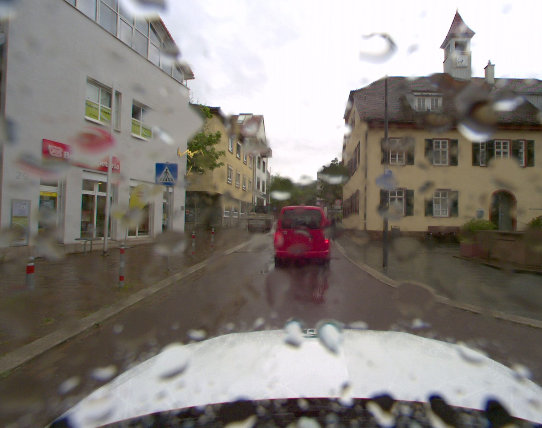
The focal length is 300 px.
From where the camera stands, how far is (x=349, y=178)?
78.1ft

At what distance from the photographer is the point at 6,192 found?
9.93m

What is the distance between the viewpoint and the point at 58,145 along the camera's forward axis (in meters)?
11.2

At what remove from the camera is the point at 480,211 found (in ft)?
53.8

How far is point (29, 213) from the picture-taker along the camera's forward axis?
10.4 metres

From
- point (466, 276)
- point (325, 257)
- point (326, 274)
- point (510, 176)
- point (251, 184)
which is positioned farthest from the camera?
point (251, 184)

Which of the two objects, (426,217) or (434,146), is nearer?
(426,217)

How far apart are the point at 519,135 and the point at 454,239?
733 cm

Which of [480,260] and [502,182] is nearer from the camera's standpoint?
[480,260]

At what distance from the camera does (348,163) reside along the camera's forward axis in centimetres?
2425

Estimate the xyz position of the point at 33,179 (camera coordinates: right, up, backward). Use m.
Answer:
(-7.28, 1.08, -10.56)

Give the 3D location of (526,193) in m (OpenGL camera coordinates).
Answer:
(15.28, 1.21, -16.01)

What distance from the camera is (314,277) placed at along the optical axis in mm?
8555

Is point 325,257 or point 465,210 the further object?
point 465,210

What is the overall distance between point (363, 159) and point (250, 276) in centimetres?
1285

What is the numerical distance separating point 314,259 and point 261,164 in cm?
4021

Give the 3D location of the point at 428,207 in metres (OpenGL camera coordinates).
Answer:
(9.47, 0.39, -16.80)

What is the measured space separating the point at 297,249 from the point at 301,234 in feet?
1.51

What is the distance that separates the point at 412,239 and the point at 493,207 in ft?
22.2

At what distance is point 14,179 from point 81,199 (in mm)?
2139

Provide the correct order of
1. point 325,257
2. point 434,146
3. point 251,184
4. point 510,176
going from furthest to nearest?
point 251,184 → point 434,146 → point 510,176 → point 325,257

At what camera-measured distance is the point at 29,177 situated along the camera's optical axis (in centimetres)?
1046

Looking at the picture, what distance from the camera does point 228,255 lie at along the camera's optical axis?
38.0 ft
